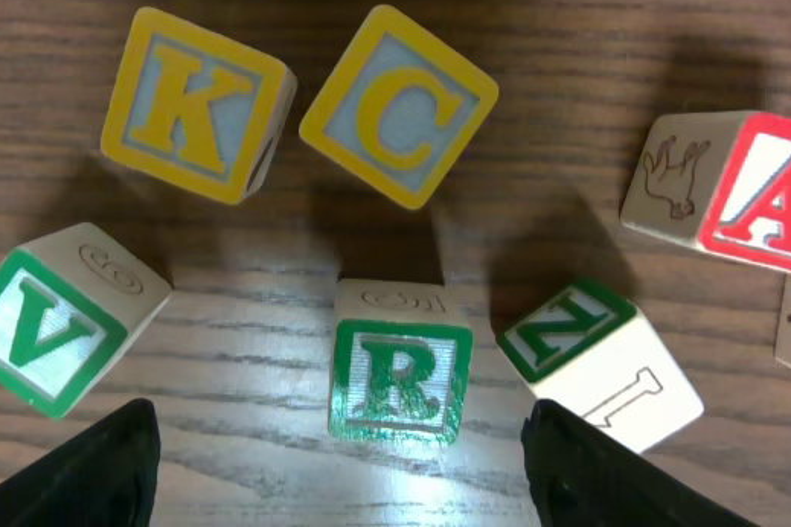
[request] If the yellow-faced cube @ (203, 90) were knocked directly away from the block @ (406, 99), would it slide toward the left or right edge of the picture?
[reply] left
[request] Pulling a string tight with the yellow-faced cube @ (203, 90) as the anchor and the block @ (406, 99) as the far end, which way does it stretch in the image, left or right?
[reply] right
